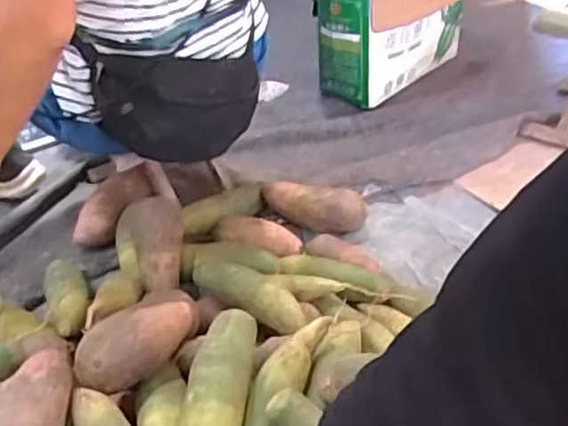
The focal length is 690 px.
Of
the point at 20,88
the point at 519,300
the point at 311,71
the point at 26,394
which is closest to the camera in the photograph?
the point at 519,300

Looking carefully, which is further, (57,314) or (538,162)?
(538,162)

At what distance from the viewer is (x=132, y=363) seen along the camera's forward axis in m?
0.751

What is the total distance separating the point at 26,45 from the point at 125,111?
0.583 ft

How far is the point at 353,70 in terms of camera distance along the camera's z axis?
147.3cm

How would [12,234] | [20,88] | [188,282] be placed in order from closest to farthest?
[20,88] < [188,282] < [12,234]

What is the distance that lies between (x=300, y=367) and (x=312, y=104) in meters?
0.948

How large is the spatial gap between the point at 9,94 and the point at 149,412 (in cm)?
37.2

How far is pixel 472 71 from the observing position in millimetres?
1636

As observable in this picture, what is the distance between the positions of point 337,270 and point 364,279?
0.047 m

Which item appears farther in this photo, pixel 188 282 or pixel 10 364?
pixel 188 282

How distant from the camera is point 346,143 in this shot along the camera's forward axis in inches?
55.42

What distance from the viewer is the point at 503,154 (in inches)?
51.82

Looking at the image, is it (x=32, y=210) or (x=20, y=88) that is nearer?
(x=20, y=88)

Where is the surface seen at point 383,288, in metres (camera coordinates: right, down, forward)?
(0.140, 0.104, 0.958)

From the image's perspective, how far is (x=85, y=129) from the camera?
0.997 m

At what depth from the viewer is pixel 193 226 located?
1.160 meters

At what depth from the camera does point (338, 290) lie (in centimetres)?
96.6

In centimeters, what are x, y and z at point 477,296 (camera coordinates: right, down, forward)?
(7.5, 3.2, 26.4)

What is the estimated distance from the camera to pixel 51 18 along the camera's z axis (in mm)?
751

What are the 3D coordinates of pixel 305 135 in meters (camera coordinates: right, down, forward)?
(0.046, -0.158, 1.404)

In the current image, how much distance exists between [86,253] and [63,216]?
0.113 metres

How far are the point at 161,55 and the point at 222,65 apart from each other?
9.8 cm
